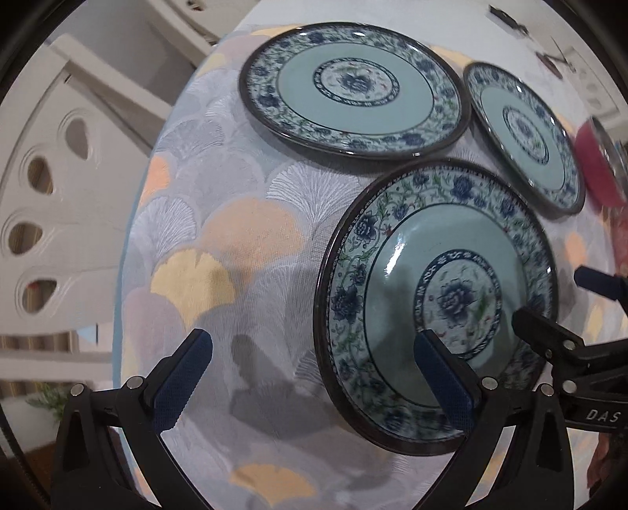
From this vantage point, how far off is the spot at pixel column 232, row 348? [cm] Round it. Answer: 12 centimetres
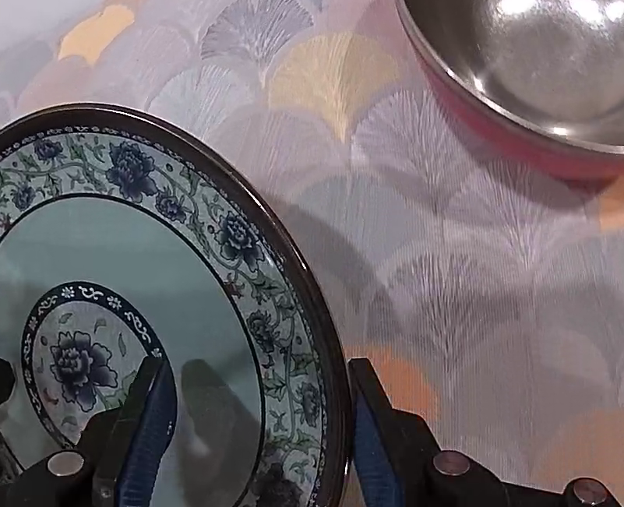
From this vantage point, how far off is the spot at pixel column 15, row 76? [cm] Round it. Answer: 24 centimetres
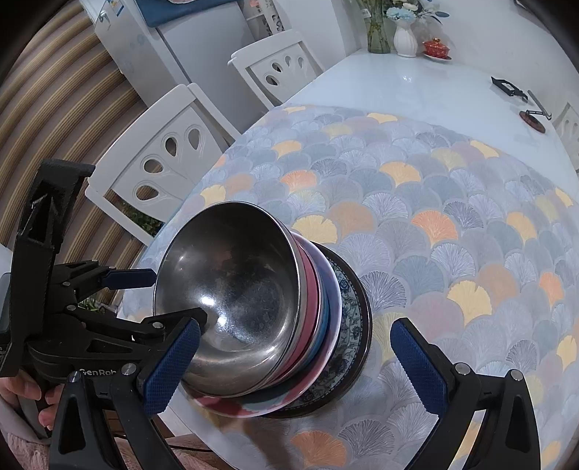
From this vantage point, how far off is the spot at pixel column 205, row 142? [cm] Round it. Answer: 46 centimetres
